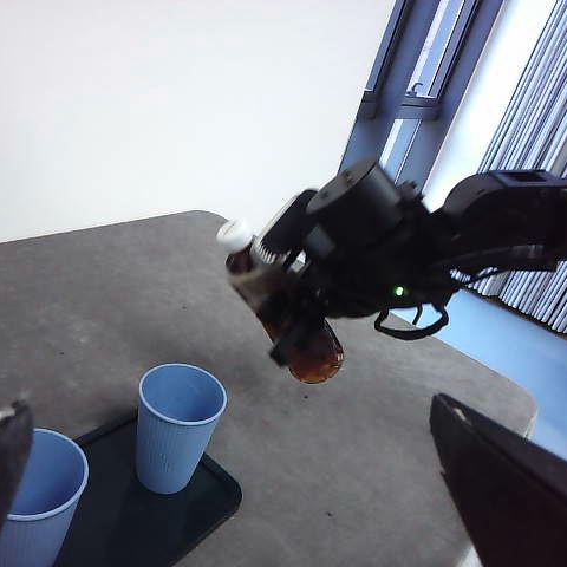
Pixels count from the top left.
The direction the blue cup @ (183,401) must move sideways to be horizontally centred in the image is right.
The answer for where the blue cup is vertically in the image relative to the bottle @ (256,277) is down.
